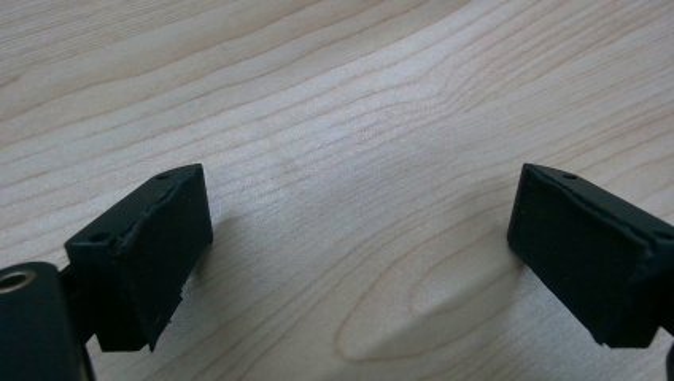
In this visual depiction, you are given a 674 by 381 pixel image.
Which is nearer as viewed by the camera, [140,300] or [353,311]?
[140,300]

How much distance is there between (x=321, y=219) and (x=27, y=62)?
121 mm

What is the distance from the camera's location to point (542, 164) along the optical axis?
0.365 feet

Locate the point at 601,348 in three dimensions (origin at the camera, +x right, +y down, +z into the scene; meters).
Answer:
(0.070, 0.042, 0.090)

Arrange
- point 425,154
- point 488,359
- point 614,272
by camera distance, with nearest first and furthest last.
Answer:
point 614,272, point 488,359, point 425,154

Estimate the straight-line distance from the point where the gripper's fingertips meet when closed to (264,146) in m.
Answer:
0.037

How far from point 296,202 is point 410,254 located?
0.037 meters

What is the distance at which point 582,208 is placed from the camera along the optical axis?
6.8cm

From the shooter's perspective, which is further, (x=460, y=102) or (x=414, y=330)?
(x=460, y=102)

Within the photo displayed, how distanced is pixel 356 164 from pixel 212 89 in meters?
0.058

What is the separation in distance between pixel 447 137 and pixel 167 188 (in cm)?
8.5

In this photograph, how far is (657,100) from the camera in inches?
4.79

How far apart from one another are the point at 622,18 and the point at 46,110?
217mm

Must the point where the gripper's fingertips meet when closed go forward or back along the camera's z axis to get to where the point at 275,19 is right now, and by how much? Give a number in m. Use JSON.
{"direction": "forward", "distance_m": 0.022}

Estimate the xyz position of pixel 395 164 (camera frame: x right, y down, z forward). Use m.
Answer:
(0.018, -0.008, 0.110)

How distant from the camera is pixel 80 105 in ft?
0.382

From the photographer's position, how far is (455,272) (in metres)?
0.098

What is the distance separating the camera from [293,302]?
0.310ft

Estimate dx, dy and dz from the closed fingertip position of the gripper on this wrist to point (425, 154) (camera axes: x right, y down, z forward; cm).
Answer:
(1.9, -1.4, 0.0)

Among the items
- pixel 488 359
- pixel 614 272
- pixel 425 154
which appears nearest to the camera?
pixel 614 272

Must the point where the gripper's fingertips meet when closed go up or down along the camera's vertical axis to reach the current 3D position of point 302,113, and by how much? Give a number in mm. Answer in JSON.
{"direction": "up", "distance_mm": 28}

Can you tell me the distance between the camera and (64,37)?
12.8cm

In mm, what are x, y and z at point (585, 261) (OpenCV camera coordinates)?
(49, 14, 68)

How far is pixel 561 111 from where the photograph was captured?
0.119 metres

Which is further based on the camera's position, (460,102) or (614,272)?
(460,102)

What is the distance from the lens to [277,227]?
0.102 m

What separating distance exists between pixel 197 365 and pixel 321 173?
63 mm
